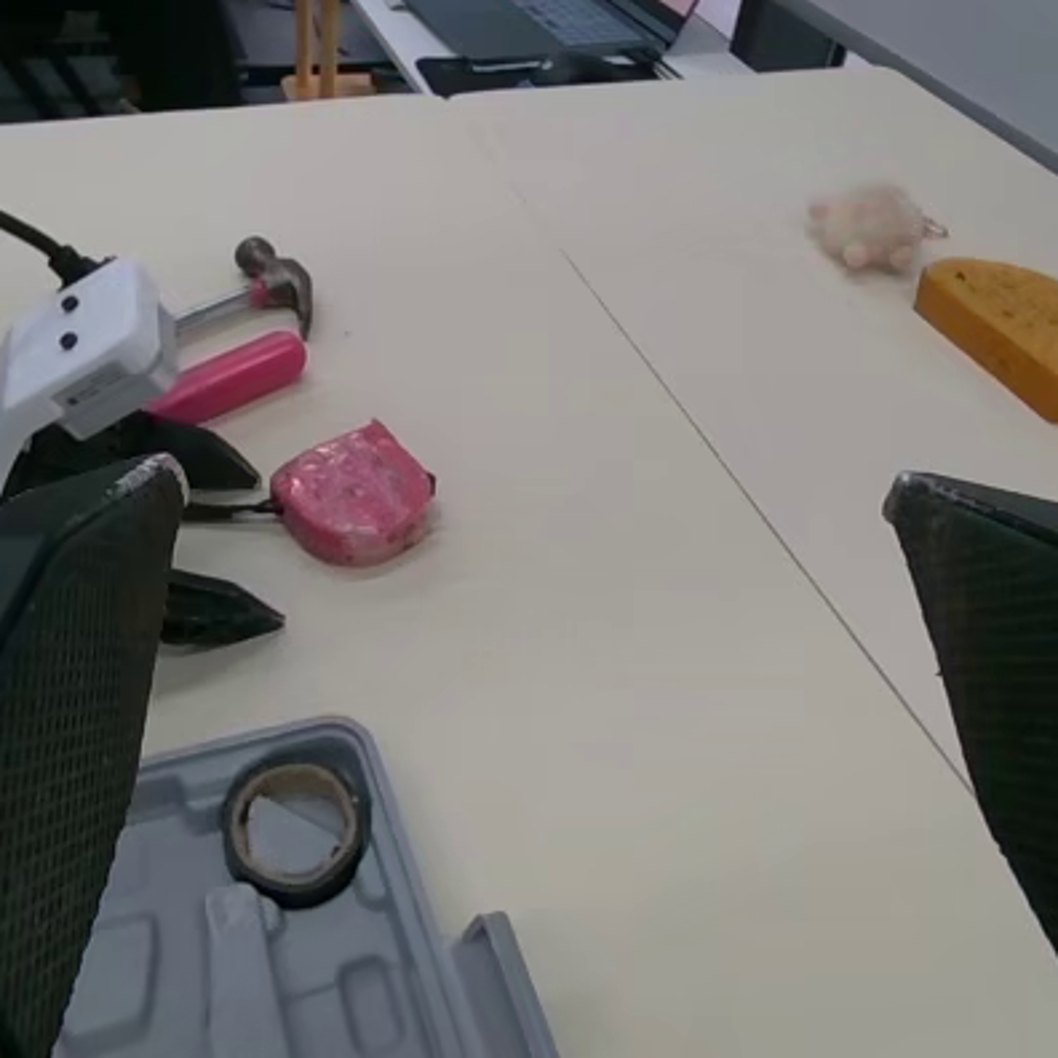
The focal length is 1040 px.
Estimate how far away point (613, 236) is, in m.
0.602
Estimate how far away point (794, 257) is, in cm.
60.0
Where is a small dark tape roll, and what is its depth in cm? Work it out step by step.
Location: (305, 776)
Opposite edges: (228, 797), (360, 862)
Apparent size = sqrt((360 - 228)^2 + (862 - 797)^2) = 147 px
True size: about 4.4 cm
Depth = focal length * true size / apparent size = 1040 * 4.4 / 147 = 31.1 cm
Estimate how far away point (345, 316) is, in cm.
52.0
